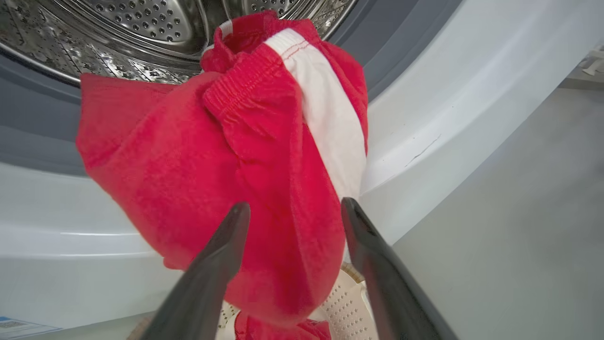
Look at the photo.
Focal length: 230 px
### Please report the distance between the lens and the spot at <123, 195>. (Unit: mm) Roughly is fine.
118 millimeters

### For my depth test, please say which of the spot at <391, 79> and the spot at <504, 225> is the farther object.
the spot at <504, 225>

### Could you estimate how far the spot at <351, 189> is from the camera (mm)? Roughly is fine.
125 millimeters

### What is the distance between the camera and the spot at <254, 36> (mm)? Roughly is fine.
194 millimeters

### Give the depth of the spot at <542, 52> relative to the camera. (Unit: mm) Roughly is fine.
147 millimeters

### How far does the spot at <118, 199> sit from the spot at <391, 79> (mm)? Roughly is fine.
177 millimeters

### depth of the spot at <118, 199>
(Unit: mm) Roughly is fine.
119 millimeters

